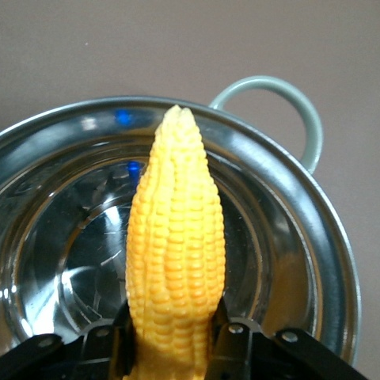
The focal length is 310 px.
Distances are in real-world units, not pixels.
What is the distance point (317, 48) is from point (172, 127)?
241 millimetres

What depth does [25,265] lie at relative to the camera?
0.207m

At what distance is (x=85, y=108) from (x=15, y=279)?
133mm

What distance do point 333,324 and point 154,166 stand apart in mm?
139

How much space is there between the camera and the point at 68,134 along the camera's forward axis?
0.481ft

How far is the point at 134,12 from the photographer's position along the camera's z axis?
0.274 m

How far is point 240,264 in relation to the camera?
0.227 m

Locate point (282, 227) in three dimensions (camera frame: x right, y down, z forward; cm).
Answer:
(5.9, 2.4, 19.2)

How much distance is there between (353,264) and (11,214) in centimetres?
19.7

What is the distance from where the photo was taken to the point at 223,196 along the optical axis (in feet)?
0.684

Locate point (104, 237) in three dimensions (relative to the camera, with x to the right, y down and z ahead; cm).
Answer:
(-6.7, 3.8, 24.2)

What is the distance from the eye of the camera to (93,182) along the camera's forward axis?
0.209 m

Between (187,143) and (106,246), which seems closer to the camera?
(187,143)

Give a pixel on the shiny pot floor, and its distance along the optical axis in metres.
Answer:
[84,260], 0.239 metres

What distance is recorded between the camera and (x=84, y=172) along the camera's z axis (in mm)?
192

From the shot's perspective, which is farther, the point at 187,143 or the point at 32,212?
the point at 32,212

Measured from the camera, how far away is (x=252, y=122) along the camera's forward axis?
0.292m
